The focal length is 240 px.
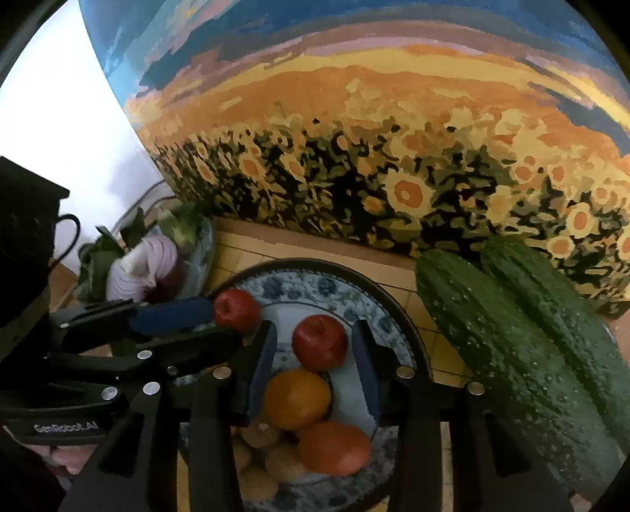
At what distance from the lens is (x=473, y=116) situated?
0.229 ft

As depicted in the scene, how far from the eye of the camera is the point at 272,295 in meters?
0.166

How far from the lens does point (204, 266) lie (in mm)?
199

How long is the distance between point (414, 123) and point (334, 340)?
11.1 centimetres

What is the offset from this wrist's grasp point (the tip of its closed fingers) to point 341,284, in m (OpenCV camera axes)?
(0.015, -0.024, 0.021)

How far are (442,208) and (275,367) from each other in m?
0.138

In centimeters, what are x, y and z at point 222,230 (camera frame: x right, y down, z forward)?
(-9.6, -3.4, 23.5)

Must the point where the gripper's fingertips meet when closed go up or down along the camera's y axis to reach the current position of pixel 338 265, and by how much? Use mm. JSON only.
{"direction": "up", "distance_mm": 35}

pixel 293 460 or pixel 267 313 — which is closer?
pixel 293 460

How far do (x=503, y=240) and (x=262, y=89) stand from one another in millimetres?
152

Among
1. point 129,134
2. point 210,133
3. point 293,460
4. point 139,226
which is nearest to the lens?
point 293,460

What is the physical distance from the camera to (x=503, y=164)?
78 millimetres

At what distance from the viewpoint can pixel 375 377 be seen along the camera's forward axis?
2.99 inches

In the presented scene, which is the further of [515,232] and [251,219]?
[251,219]

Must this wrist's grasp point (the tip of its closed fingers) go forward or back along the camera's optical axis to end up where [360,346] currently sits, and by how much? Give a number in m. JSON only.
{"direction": "back", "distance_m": 0.029}

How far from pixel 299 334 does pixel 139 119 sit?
0.827ft

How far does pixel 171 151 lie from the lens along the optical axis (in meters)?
0.189

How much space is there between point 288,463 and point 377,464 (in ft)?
0.153

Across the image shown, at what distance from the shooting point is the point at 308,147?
128 millimetres

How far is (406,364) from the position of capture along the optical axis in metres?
0.115

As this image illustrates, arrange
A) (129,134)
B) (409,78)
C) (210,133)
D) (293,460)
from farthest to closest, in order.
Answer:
(129,134), (210,133), (293,460), (409,78)

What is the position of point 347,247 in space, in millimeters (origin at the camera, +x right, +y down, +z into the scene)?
(24, -13, 183)

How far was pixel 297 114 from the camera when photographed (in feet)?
0.363

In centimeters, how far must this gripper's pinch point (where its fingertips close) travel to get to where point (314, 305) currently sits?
2.8

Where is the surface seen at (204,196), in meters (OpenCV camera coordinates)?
(-0.118, -0.071, 0.230)

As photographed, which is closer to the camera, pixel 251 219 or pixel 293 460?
pixel 293 460
